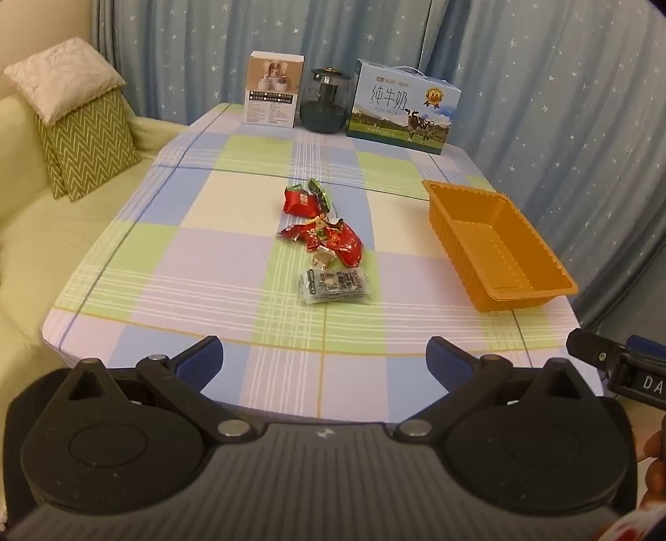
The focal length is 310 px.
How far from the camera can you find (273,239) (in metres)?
0.441

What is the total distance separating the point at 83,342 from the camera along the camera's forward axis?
0.265 metres

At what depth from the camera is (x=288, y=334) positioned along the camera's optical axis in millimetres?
336

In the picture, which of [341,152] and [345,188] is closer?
[345,188]

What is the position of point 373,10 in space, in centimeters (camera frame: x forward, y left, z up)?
(77.2, -16.0, 84.4)

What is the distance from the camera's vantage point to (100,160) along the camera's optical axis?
3.106 ft

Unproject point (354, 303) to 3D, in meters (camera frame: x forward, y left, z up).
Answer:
(0.384, -0.037, -0.049)

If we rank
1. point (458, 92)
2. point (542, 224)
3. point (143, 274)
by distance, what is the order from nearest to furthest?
point (143, 274)
point (458, 92)
point (542, 224)

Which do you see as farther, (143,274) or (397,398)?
(143,274)

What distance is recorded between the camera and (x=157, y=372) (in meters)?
0.078

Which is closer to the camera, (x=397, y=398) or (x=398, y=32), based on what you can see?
(x=397, y=398)

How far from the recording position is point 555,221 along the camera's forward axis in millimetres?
1029

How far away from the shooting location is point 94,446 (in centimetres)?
4.3

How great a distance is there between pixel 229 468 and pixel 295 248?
393 mm

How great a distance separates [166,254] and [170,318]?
0.351 ft

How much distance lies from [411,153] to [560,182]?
70.2 cm

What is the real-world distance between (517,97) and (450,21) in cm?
33.0

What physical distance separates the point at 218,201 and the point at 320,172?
0.217m

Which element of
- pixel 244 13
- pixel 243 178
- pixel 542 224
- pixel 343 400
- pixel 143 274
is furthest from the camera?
pixel 542 224

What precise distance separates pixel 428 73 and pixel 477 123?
0.234m

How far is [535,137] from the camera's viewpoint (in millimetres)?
820

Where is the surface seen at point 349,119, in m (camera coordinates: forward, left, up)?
(0.741, -0.063, 0.372)

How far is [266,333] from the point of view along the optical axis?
13.07 inches
